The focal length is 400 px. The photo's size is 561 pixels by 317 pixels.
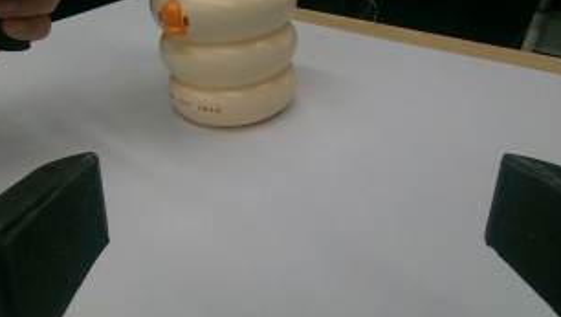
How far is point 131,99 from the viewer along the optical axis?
0.337 meters

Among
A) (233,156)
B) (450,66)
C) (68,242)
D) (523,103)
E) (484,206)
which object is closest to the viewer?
(68,242)

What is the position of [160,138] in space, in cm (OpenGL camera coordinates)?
(-8.8, 1.5, -28.9)

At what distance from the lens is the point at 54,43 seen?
1.472 feet

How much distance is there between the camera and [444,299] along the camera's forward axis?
18.2 centimetres

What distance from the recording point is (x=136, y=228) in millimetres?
219

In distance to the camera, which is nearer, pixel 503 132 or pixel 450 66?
pixel 503 132

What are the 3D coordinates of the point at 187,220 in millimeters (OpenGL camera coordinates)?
(-52, -35, -223)

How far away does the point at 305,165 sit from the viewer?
260mm

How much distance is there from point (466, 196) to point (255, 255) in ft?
0.416

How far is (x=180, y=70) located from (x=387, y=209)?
0.163m

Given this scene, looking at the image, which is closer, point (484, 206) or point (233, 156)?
point (484, 206)

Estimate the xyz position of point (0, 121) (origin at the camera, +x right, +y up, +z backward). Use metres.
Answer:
(-0.227, 0.030, -0.312)

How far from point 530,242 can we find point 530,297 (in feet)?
0.411

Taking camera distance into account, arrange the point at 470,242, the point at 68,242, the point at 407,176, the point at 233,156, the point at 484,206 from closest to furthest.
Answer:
the point at 68,242
the point at 470,242
the point at 484,206
the point at 407,176
the point at 233,156

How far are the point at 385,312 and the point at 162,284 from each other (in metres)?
0.104

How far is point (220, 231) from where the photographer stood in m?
0.216

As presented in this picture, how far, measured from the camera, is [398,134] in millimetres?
286

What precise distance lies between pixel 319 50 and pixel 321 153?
0.178 meters

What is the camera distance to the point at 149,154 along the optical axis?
27.3 cm

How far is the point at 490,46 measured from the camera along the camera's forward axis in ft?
1.495

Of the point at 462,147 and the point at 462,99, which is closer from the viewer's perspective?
the point at 462,147

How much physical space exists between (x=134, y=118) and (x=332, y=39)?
9.19 inches
